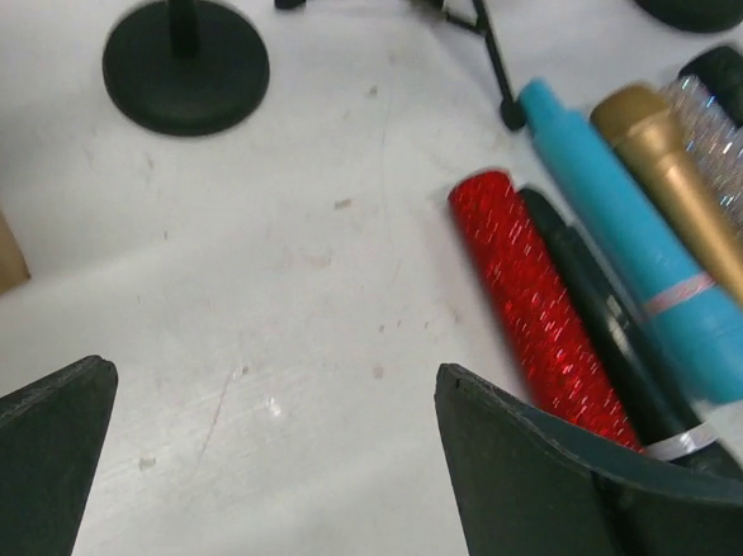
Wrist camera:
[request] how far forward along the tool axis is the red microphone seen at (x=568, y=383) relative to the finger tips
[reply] 73mm ahead.
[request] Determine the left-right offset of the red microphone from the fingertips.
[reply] 151mm to the right, approximately.
